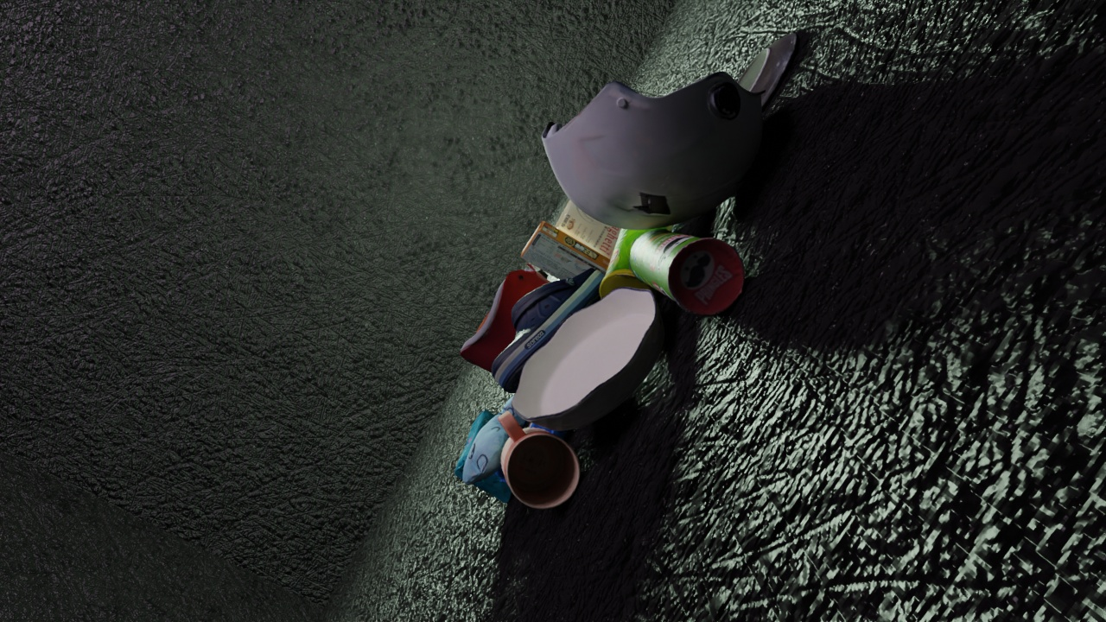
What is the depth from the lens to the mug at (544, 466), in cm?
92.4
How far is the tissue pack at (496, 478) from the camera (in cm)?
119.5
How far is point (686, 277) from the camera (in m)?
0.795
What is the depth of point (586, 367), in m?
0.880
